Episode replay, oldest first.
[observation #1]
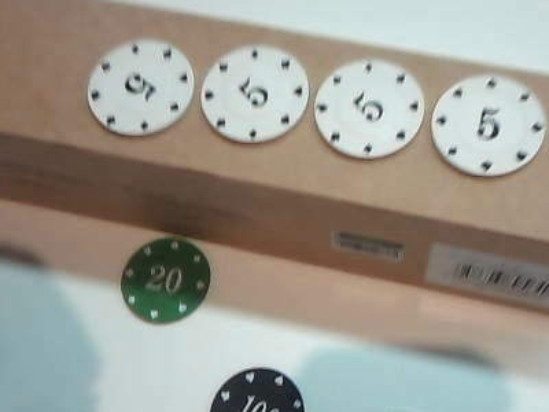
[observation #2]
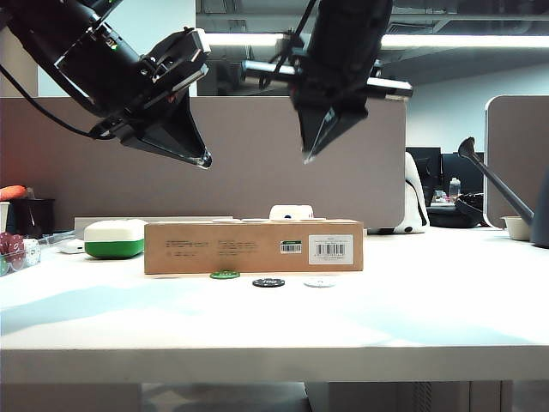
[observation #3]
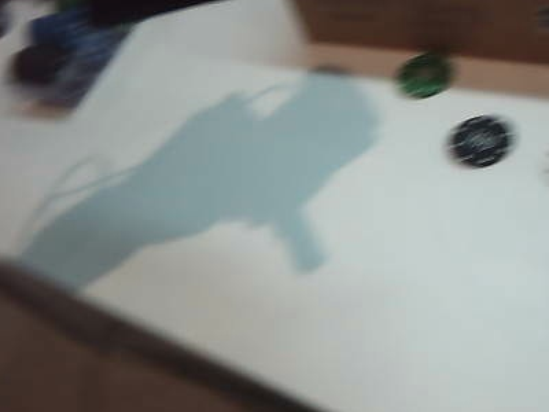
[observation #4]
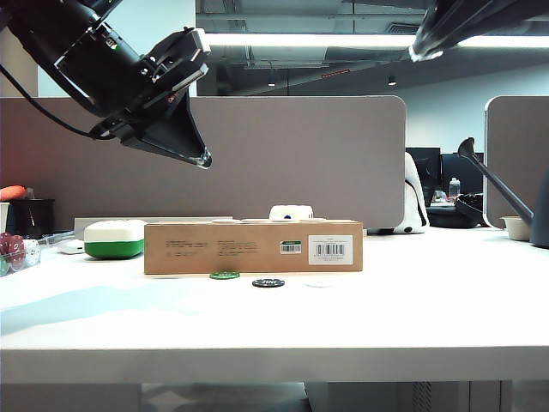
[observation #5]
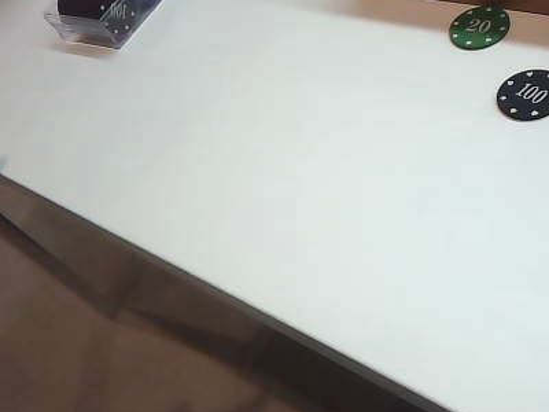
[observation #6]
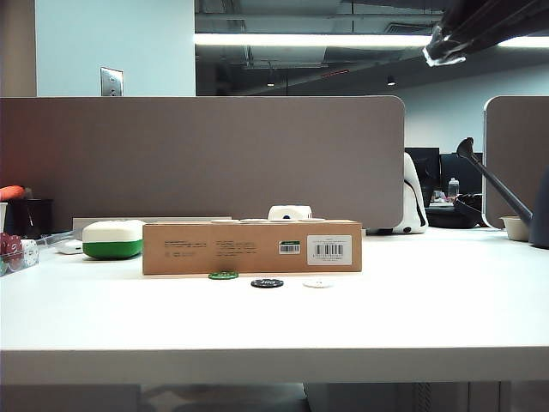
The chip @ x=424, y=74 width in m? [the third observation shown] 0.037 m
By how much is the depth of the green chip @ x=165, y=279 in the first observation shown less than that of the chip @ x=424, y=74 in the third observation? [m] 0.140 m
